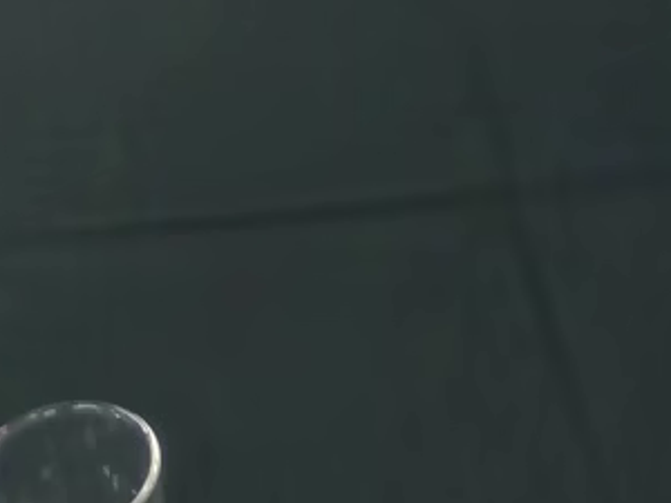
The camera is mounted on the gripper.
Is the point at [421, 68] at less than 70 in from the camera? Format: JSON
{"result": true}
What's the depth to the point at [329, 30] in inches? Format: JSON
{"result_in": 34.3}
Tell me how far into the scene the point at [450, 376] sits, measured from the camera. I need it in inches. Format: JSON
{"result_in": 24.9}
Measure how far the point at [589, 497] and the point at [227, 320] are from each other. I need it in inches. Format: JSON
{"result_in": 7.9}
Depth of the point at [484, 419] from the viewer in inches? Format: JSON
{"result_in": 24.0}
